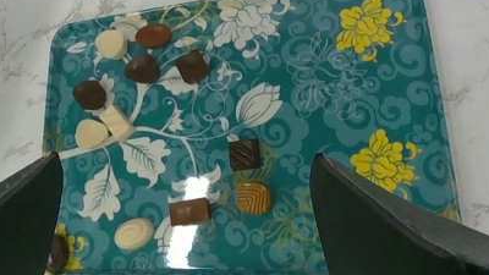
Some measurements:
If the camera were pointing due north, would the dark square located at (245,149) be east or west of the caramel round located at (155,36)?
East.
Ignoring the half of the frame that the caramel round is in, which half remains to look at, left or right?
Right.
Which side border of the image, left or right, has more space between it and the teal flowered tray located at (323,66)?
Left.
